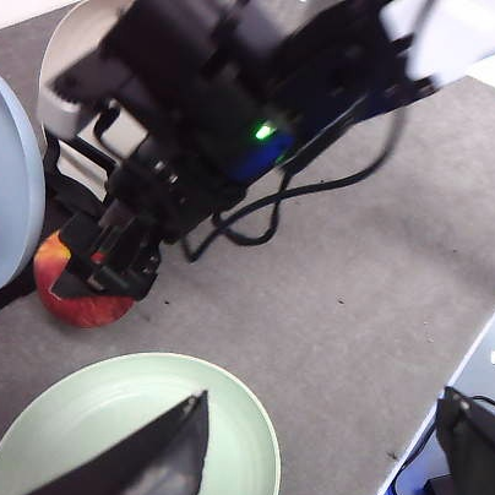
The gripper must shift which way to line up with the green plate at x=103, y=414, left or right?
Left
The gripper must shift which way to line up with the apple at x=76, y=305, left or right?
Left
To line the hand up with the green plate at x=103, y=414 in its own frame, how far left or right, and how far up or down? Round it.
17 cm to the left; 17 cm down
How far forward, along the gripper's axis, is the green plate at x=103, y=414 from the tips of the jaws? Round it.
26 cm
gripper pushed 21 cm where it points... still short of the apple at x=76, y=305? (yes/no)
Yes
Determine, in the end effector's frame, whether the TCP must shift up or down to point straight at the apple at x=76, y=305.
Down
